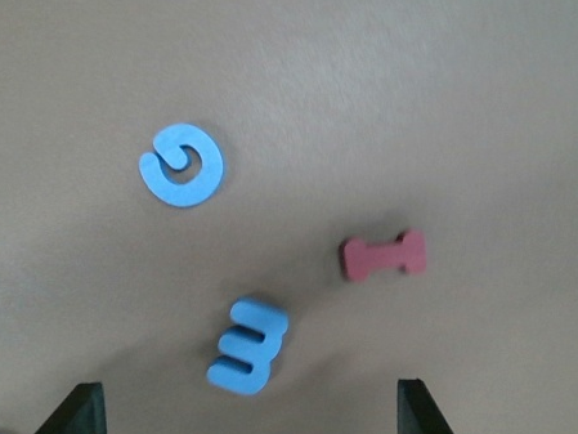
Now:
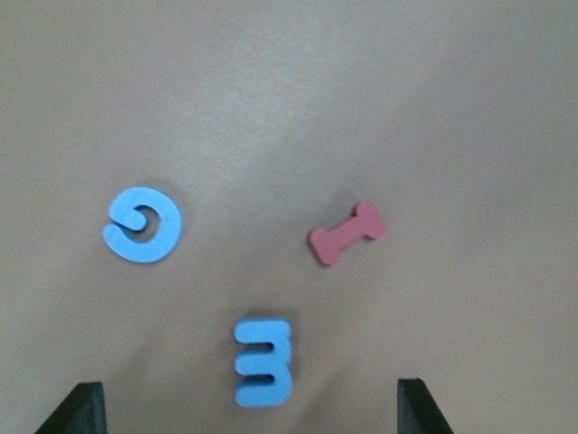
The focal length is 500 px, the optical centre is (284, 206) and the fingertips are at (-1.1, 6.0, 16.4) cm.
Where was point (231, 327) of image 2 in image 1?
[230, 302]
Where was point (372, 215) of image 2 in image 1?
[417, 248]
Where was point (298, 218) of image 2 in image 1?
[340, 221]
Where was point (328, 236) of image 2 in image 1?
[364, 251]
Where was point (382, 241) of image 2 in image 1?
[417, 278]
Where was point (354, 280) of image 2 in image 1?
[372, 305]
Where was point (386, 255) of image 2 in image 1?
[417, 293]
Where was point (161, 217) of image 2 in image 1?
[204, 164]
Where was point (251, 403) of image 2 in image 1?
[221, 383]
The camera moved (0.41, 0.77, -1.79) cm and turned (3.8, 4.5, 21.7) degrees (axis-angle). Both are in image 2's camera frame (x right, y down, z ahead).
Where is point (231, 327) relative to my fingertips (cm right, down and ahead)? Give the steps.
In image 1: (230, 302)
Lens distortion: small
Corrected for the turn = (230, 302) rotated by (-3.8, -4.5, -21.7) degrees = (236, 358)
Parallax in y = 358 − 327 = 31 px
Pixels from centre = 358 − 206 = 152 px
Depth = (focal length × move down − pixels from centre × move ahead) ÷ parallax = (500 × 0.77 − 152 × (-1.79)) ÷ 31 = (385 − (-272.08)) ÷ 31 = 657.08 ÷ 31 = 21.2 cm
Right of the camera = (x − centre x) × depth ÷ focal length = (231 − 284) × 21.2 ÷ 500 = -2.2 cm
Down from the camera = (y − centre y) × depth ÷ focal length = (327 − 206) × 21.2 ÷ 500 = 5.1 cm
From the fingertips = (right, down, depth) − fingertips = (-2.2, 5.1, 21.2) − (-1.1, 6.0, 16.4) = (-1.1, -0.9, 4.8) cm
Is that point where the fingertips would close? no
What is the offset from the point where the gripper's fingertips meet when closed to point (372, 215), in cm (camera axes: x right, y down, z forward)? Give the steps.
In image 1: (417, 248)
Lens distortion: small
Corrected for the turn = (417, 248) rotated by (-3.8, -4.5, -21.7) degrees = (389, 235)
Parallax in y = 235 − 215 = 20 px
Pixels from centre = 235 − 206 = 29 px
Depth = (focal length × move down − pixels from centre × move ahead) ÷ parallax = (500 × 0.77 − 29 × (-1.79)) ÷ 20 = (385 − (-51.91)) ÷ 20 = 436.91 ÷ 20 = 21.8 cm
Right of the camera = (x − centre x) × depth ÷ focal length = (372 − 284) × 21.8 ÷ 500 = 3.8 cm
Down from the camera = (y − centre y) × depth ÷ focal length = (215 − 206) × 21.8 ÷ 500 = 0.4 cm
From the fingertips = (right, down, depth) − fingertips = (3.8, 0.4, 21.8) − (-1.1, 6.0, 16.4) = (4.9, -5.6, 5.4) cm
Is that point where the fingertips would close? no
